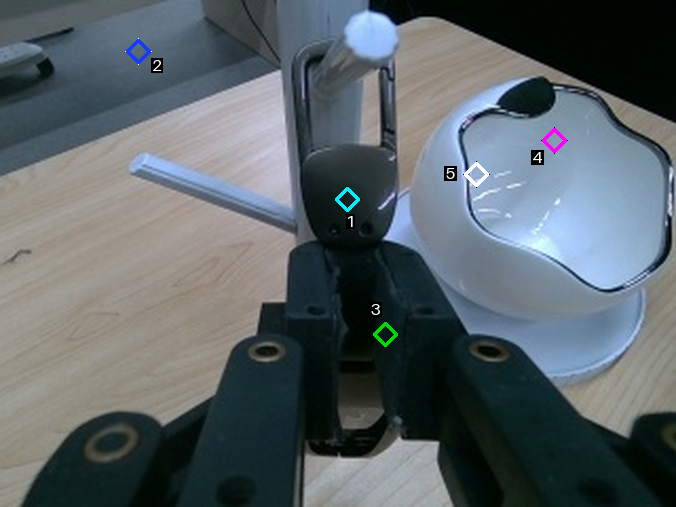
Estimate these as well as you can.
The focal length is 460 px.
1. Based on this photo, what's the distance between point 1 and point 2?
74.0 inches
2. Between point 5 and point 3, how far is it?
8.9 inches
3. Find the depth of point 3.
3.6 inches
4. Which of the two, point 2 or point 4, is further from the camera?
Point 2
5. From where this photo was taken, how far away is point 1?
4.3 inches
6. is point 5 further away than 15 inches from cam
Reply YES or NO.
NO
